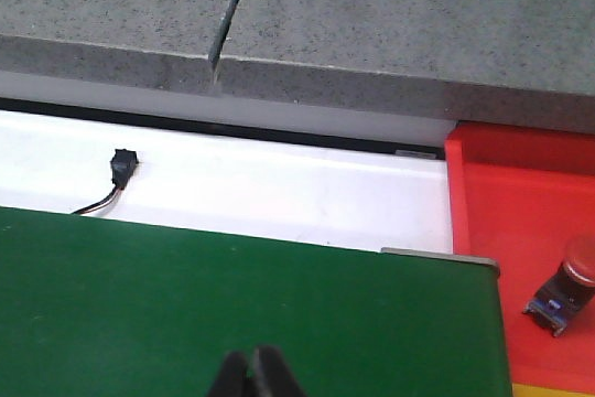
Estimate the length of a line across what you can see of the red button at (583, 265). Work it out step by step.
True size ≈ 3.3 cm
Edges: (583, 235), (583, 283)
Size in the image = 283 − 235 = 48 px
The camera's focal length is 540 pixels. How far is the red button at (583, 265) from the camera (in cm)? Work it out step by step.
Distance from the camera = focal length × true size ÷ size in the image = 540 × 3.3 ÷ 48 = 37.1 cm
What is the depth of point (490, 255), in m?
0.452
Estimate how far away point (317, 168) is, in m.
0.516
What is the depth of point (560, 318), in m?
0.390
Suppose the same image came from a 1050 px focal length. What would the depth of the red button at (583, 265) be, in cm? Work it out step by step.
Distance from the camera = focal length × true size ÷ size in the image = 1050 × 3.3 ÷ 48 = 72.2 cm
